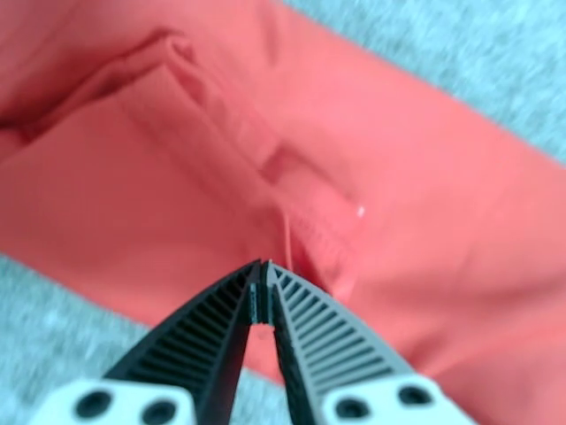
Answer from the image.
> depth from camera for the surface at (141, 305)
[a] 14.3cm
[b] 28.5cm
[a] 14.3cm
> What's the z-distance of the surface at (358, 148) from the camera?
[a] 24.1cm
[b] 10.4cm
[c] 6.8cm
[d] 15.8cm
[d] 15.8cm
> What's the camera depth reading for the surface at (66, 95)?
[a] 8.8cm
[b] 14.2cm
[b] 14.2cm
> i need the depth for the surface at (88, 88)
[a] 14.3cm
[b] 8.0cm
[a] 14.3cm
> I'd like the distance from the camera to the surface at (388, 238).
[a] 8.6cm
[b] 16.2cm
[b] 16.2cm
